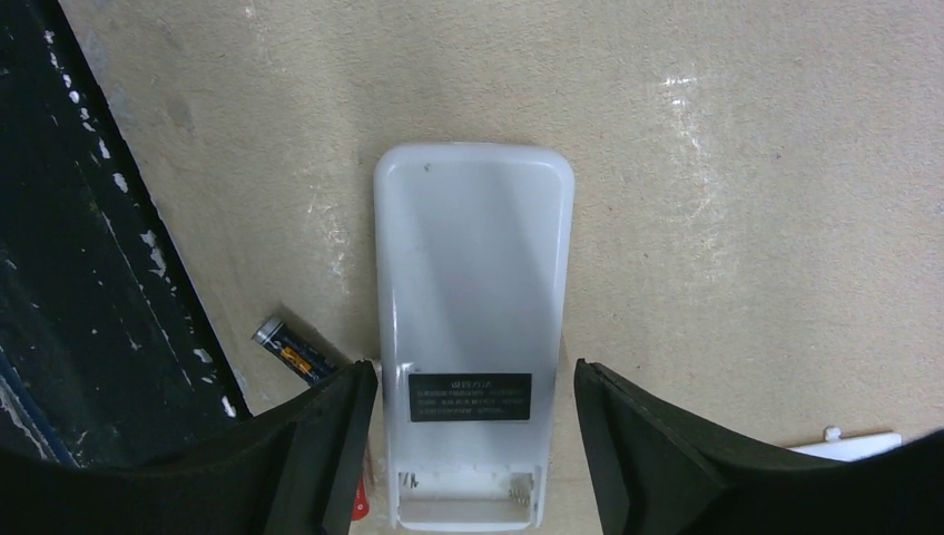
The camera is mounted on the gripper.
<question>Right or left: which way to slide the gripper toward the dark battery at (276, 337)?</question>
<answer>Left.</answer>
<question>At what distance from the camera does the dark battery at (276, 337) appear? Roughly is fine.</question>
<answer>15 cm.</answer>
